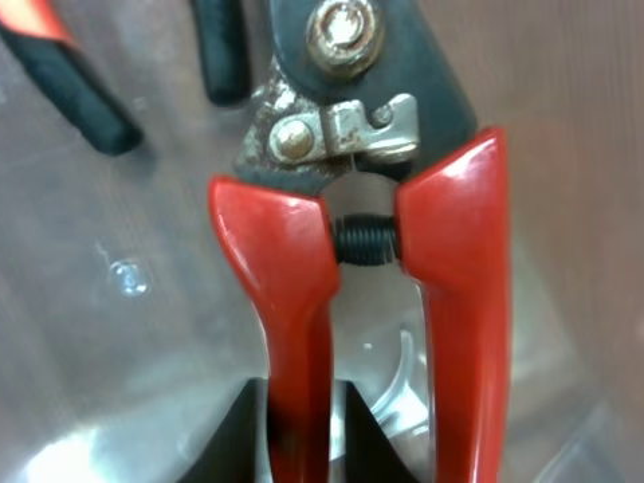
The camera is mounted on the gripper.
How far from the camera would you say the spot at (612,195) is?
15.2 centimeters.
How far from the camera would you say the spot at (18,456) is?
13.1 centimeters.
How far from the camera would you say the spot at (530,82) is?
13.5 centimeters.
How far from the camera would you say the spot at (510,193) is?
14.3 centimeters.
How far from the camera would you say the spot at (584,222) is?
15.2 centimeters.
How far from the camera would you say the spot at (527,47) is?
13.2 centimeters.
